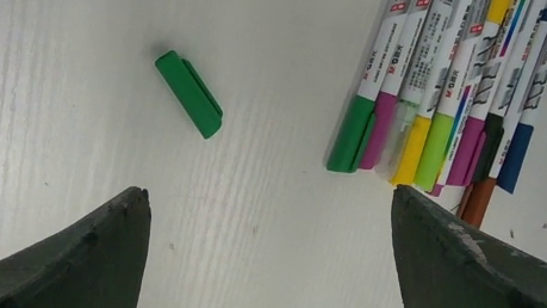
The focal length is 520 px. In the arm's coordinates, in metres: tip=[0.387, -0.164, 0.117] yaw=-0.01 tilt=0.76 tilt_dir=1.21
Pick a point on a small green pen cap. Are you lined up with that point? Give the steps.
Small green pen cap: at (192, 93)
Going straight down, the gripper lands at: (206, 135)
Offset right in the image: about -0.006 m
Offset up in the image: about 0.020 m
Image right, in the arm's axes = (cos(yaw), sin(yaw)) = (cos(-0.01), sin(-0.01)) = (1.000, -0.010)
Image up, in the arm's axes = (-sin(yaw), cos(yaw)) = (0.010, 1.000)
Move = offset right * image right + offset up * image up = -0.006 * (1.000, -0.010) + 0.020 * (0.010, 1.000) = (-0.006, 0.020) m
Goal = tip + move = (0.387, -0.164) + (-0.006, 0.020) = (0.381, -0.144) m
Length of the move = sqrt((-0.006)^2 + 0.020^2) = 0.021 m
Lined up (within 0.02 m)? 0.021 >= 0.02, so no
